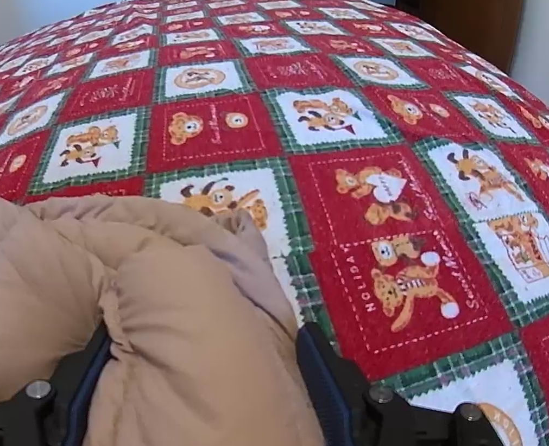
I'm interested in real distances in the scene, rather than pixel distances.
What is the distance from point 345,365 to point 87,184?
0.20 meters

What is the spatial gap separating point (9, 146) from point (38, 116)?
0.163ft

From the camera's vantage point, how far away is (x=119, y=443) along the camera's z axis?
0.06m

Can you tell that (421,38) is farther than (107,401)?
Yes

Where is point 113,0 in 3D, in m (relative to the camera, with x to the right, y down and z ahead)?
(-0.820, -1.283, 1.402)

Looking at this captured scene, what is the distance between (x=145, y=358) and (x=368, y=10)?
0.72 metres

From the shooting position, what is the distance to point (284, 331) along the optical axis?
101 mm

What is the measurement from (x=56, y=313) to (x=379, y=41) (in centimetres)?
49.3

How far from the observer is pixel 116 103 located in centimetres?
27.2

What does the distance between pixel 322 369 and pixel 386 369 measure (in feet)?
0.19

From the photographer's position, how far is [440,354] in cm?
12.8

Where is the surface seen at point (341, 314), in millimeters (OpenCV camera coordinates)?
(31, 40, 143)

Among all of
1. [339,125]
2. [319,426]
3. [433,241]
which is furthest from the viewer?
[339,125]

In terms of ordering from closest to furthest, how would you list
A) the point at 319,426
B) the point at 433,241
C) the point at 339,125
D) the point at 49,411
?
the point at 49,411
the point at 319,426
the point at 433,241
the point at 339,125

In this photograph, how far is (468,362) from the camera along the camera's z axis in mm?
124

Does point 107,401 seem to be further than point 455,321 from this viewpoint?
No

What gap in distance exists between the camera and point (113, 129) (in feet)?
0.80

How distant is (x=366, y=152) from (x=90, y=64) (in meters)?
0.38

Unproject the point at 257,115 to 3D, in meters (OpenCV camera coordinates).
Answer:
(-0.012, -0.086, 0.256)

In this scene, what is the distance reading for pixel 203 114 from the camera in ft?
0.84

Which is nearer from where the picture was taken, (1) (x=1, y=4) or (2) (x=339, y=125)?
(2) (x=339, y=125)

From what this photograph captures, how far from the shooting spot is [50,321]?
3.22 inches

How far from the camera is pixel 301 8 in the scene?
544 millimetres
